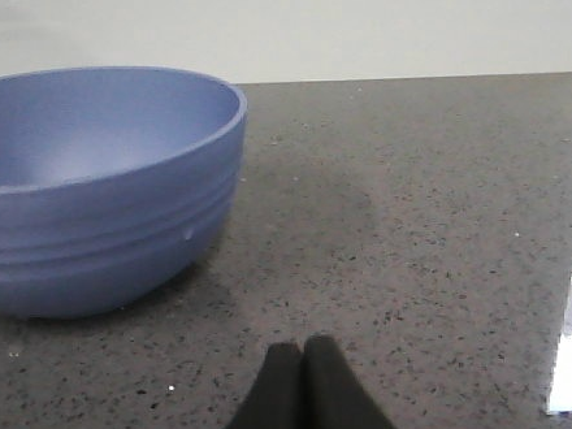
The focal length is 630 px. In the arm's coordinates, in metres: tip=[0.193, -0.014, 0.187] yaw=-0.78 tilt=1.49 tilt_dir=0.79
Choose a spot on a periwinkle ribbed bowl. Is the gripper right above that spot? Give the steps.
Periwinkle ribbed bowl: pixel (60, 189)
Spot straight below the gripper: below the image
Offset right in the image ~ -0.071 m
Offset up in the image ~ 0.083 m
Image right, in the arm's axes = (cos(yaw), sin(yaw)) = (cos(-0.78), sin(-0.78)) = (0.711, -0.703)
Image up, in the arm's axes = (-sin(yaw), cos(yaw)) = (0.703, 0.711)
Move = offset right * image right + offset up * image up = -0.071 * (0.711, -0.703) + 0.083 * (0.703, 0.711) = (0.008, 0.109) m
New position = tip + move = (0.193, -0.014) + (0.008, 0.109) = (0.201, 0.095) m
Length of the move = sqrt(0.008**2 + 0.109**2) = 0.109 m
Lined up (within 0.02 m)? 0.109 >= 0.02, so no
